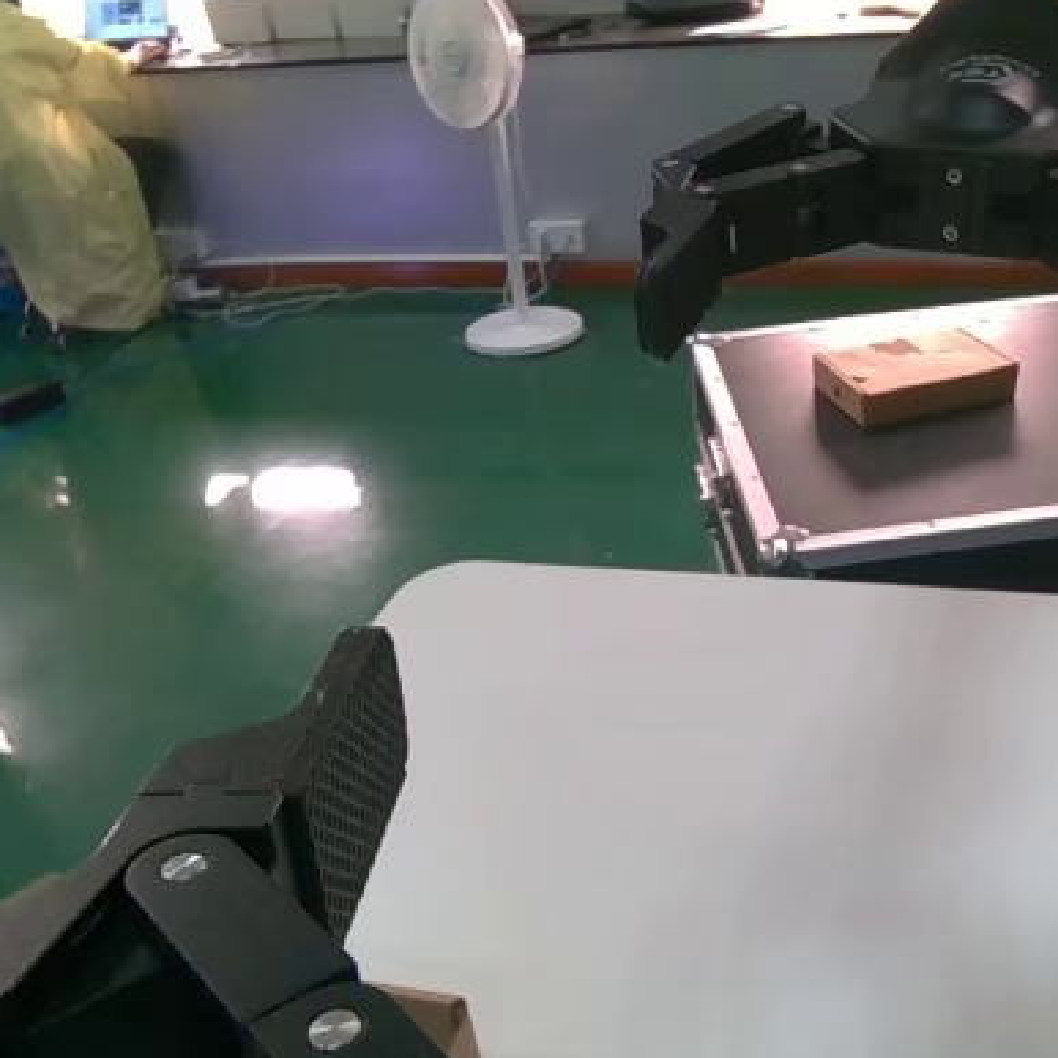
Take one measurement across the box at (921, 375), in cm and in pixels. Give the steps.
True size ~ 27.8 cm
Edge pixels: (821, 395), (1009, 359)
Apparent size = sqrt((1009 - 821)**2 + (395 - 359)**2) = 191 px
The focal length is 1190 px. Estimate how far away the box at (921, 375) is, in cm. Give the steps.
Depth = focal length * true size / apparent size = 1190 * 27.8 / 191 = 173.2 cm
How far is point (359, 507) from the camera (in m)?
2.69
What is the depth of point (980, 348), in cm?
177.2
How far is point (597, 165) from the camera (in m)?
3.51
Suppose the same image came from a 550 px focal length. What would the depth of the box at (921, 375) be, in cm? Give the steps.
Depth = focal length * true size / apparent size = 550 * 27.8 / 191 = 80.1 cm
